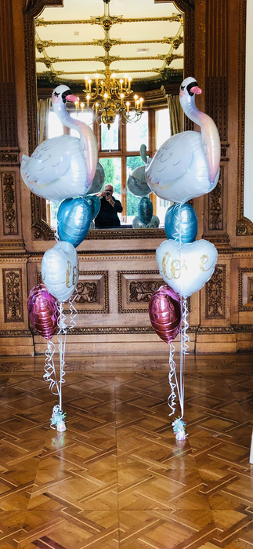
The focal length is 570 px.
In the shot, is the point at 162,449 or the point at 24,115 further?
the point at 24,115

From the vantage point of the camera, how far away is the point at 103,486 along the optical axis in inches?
108

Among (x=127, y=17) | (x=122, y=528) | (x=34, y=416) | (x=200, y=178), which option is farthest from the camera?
(x=127, y=17)

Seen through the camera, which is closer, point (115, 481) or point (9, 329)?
point (115, 481)

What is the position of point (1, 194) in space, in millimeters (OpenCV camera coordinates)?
(-1091, -699, 4965)

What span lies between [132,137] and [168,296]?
2.03 meters

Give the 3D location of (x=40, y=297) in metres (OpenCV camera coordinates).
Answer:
(-0.51, 0.14, 3.36)

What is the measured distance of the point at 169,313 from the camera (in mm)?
3236

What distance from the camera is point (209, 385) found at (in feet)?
13.6

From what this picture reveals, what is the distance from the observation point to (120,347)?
5.06 metres

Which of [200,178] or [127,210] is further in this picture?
[127,210]

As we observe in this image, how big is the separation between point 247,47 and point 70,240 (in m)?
2.67

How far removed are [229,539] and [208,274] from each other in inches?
52.9

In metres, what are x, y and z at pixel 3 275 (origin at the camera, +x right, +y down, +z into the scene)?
(-1.08, 0.01, 5.00)

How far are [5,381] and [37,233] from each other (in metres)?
1.35

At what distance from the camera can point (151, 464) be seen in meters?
2.97

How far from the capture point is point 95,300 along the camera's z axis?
5082mm

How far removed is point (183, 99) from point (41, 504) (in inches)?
86.7

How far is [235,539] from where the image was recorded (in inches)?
90.1

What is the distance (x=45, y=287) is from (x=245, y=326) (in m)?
2.34

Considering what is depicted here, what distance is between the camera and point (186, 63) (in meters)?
4.82

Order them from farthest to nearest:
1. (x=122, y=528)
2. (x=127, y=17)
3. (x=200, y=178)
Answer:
(x=127, y=17), (x=200, y=178), (x=122, y=528)

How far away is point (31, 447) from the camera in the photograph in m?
3.19
